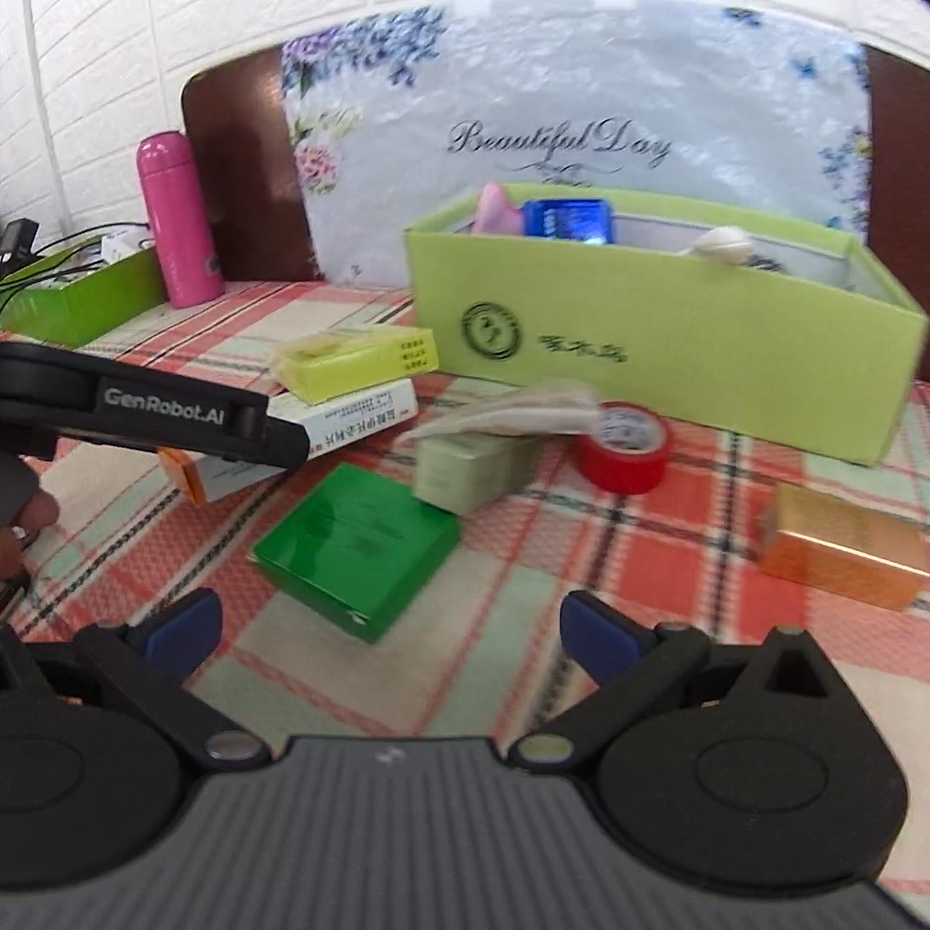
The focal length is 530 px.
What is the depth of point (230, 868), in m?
0.036
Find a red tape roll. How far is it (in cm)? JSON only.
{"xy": [624, 448], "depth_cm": 21.4}
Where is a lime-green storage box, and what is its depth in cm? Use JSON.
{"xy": [674, 344], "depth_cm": 22.7}
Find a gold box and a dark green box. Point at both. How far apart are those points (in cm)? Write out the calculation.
Gold box: pixel (842, 544), depth ≈ 14.5 cm
Dark green box: pixel (359, 548), depth ≈ 19.3 cm
Gap across the image ≈ 18.3 cm
Depth gap = 19.3 - 14.5 = 4.8 cm
Straight-line distance = √(gap across the image² + depth gap²) = √(18.3² + 4.8²) = 18.9 cm
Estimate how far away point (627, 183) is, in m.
0.320
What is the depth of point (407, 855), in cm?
4.0
